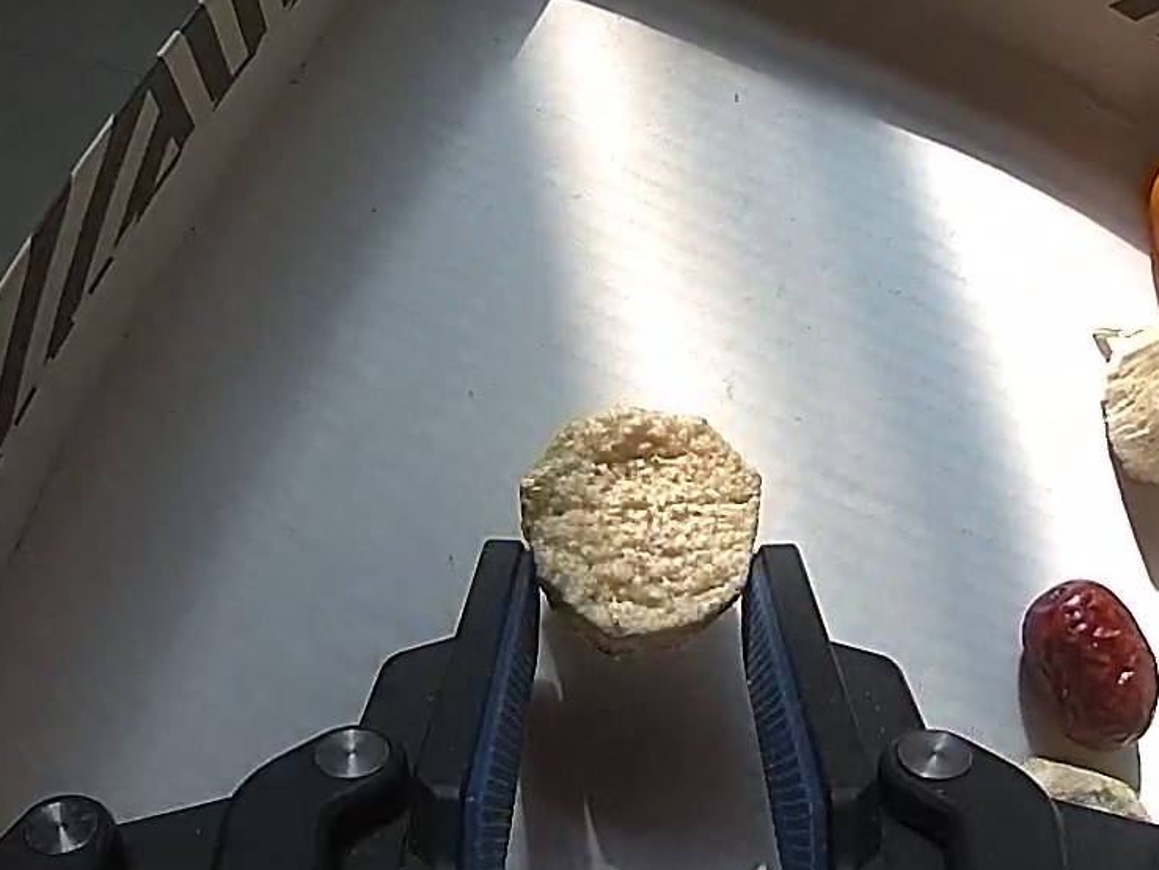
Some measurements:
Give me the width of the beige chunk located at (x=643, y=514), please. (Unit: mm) about 29 mm
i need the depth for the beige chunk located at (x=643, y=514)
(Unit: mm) about 113 mm
